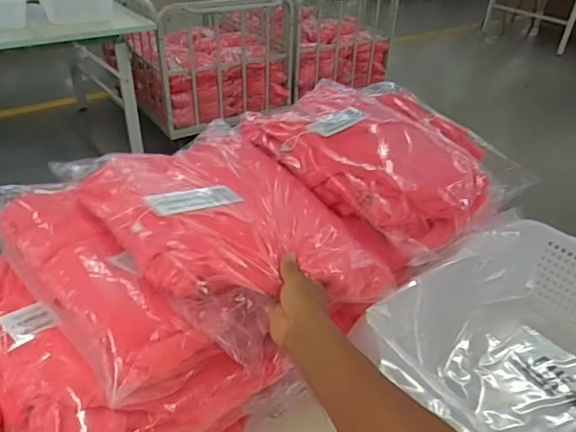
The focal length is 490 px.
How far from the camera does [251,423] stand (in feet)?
2.26

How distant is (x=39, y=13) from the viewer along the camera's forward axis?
6.253 ft

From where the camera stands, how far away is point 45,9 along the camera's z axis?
6.285 feet

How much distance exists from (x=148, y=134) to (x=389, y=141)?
1930mm

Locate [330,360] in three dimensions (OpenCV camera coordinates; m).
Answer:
(0.039, 0.132, 0.443)

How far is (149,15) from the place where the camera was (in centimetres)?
208.3

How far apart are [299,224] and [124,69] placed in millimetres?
1816

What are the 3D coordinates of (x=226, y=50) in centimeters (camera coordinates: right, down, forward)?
(-30.7, -84.1, 248.1)

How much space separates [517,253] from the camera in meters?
0.78

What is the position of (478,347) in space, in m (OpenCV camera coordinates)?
(0.299, 0.205, 0.749)

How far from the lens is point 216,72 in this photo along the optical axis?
2.30 m

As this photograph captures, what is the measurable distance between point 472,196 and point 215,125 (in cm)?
43.6

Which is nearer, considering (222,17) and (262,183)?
(262,183)

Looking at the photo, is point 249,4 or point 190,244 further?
point 249,4

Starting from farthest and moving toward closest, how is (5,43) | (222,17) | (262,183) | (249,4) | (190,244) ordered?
(222,17)
(249,4)
(5,43)
(262,183)
(190,244)

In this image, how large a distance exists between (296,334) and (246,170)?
0.30 metres

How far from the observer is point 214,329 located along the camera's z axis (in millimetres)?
531

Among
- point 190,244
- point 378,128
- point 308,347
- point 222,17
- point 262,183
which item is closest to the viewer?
point 308,347

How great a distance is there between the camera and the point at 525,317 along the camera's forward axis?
2.655 feet

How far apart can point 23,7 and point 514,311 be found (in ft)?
6.54

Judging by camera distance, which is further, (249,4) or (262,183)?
(249,4)

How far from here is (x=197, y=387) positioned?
53.4cm

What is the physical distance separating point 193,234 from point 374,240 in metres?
0.27
